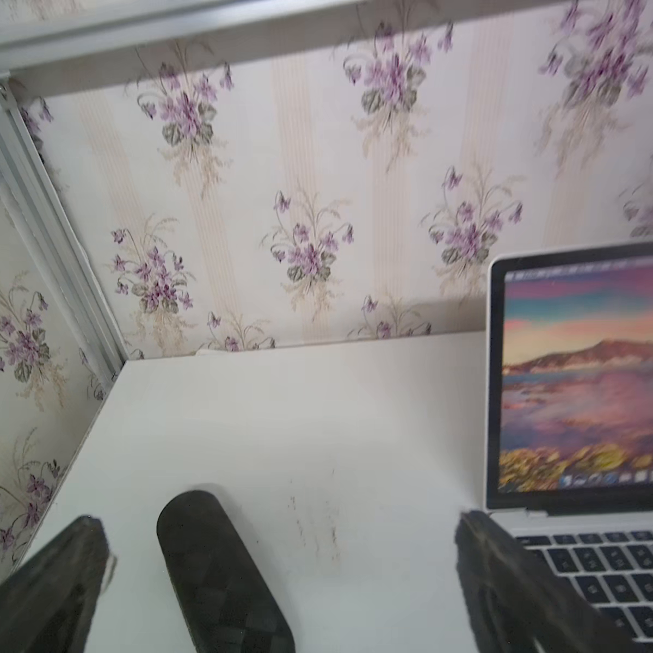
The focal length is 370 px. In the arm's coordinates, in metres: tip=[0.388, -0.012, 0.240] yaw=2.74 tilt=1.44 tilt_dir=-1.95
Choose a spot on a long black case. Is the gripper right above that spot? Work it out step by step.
Long black case: at (218, 571)
Where the gripper would land: below the picture
Gap right in the picture ≈ -0.077 m
Gap up in the picture ≈ 0.081 m
Picture right, in the arm's axes = (cos(yaw), sin(yaw)) = (cos(2.74), sin(2.74)) = (-0.920, 0.391)
Picture up, in the arm's axes = (-sin(yaw), cos(yaw)) = (-0.391, -0.920)
Move = gap right × picture right + gap up × picture up = -0.077 × (-0.920, 0.391) + 0.081 × (-0.391, -0.920) = (0.039, -0.105) m
Target = tip + move = (0.388, -0.012) + (0.039, -0.105) = (0.427, -0.117) m
Length of the move = √(0.039² + (-0.105)²) = 0.112 m
Lined up (within 0.02 m)? 0.112 ≥ 0.02, so no
